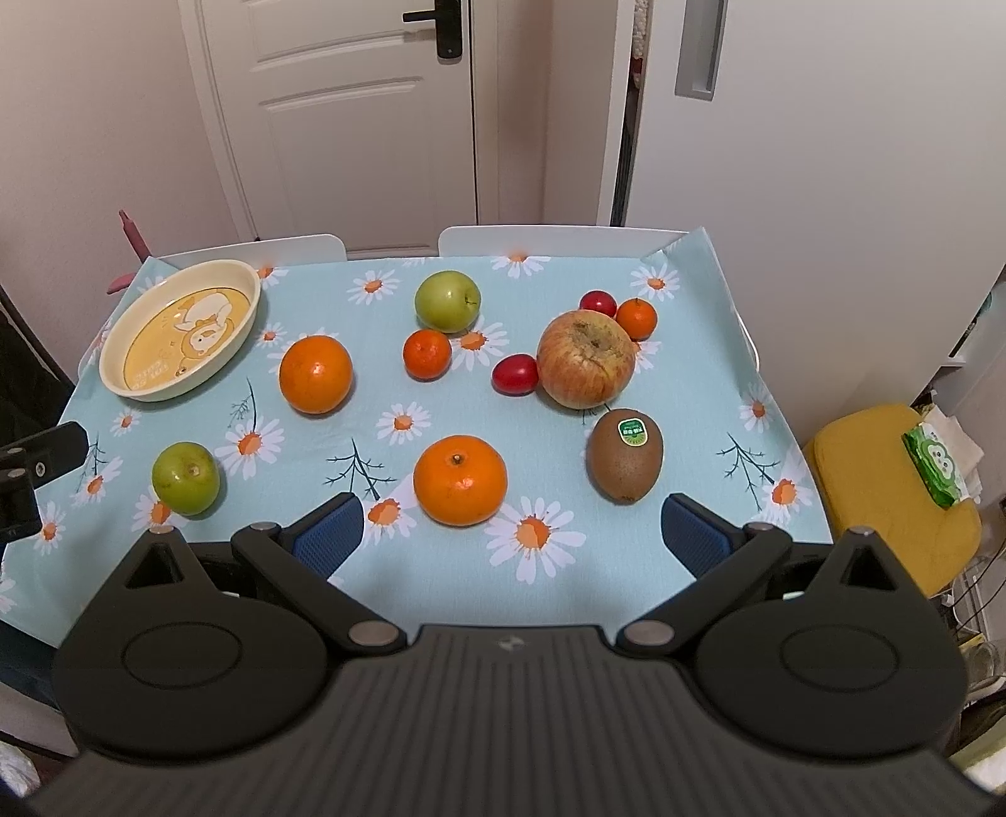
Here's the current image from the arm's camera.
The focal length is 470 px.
- need width of the red-yellow apple
(in millimetres) Digits only.
= 70
- I'm about to grab the kiwi. How wide is it, in millimetres? Digits only.
= 53
- The mandarin width, in millimetres? Digits only.
= 57
- how far between the cherry tomato at x=514, y=374 and the yellow stool at x=893, y=497
(in millimetres) Digits only.
= 787
